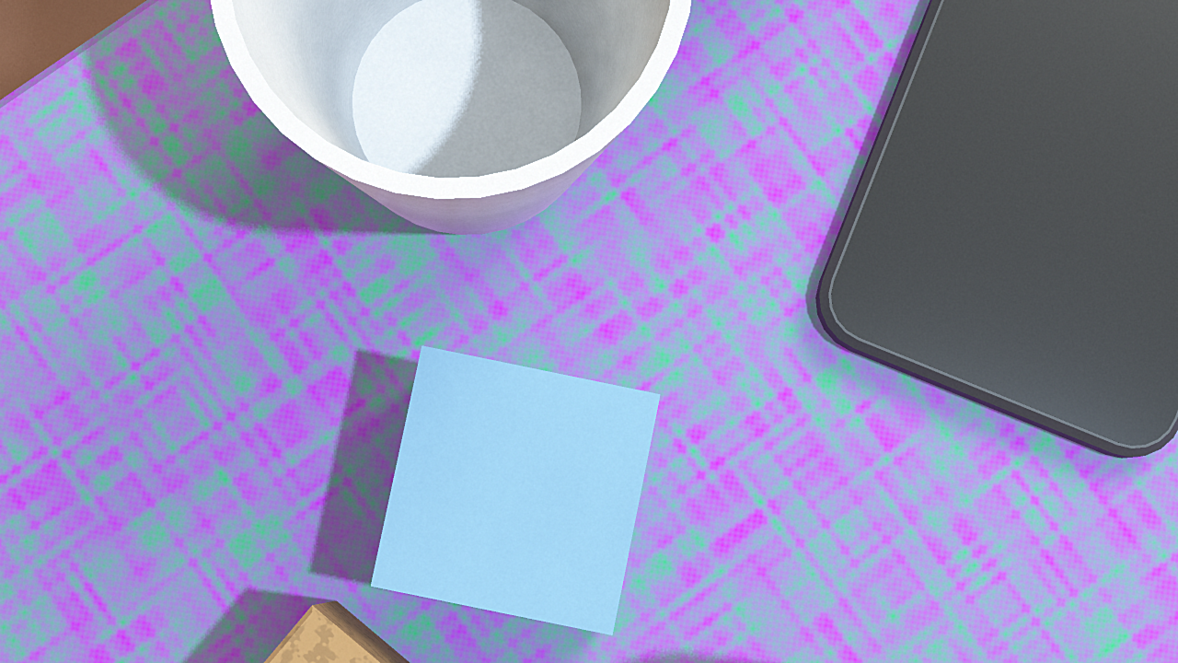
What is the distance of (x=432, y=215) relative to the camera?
34.5cm

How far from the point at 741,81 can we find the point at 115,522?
146 mm

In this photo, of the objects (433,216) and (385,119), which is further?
(385,119)

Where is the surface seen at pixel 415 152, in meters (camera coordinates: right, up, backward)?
(-0.033, 0.034, -0.395)

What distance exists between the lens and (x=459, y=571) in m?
0.349

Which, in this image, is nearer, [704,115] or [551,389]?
[551,389]

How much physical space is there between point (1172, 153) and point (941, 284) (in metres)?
0.052

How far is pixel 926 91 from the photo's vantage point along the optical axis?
395 millimetres

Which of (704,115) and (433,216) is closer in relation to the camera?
(433,216)

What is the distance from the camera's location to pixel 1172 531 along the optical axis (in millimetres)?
396

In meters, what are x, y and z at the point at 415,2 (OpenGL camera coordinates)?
(-0.033, 0.063, -0.398)

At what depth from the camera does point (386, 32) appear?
0.397 metres

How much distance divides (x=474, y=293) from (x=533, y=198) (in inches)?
2.61

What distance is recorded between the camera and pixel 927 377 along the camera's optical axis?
0.391 meters

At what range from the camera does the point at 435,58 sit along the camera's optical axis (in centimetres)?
39.7

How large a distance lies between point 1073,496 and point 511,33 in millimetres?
139

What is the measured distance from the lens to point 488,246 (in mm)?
397

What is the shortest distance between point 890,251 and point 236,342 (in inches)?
4.91

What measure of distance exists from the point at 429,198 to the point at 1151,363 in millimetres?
160

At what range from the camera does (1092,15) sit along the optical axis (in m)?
0.398

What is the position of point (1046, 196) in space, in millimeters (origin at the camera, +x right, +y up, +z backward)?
(87, 26, -394)
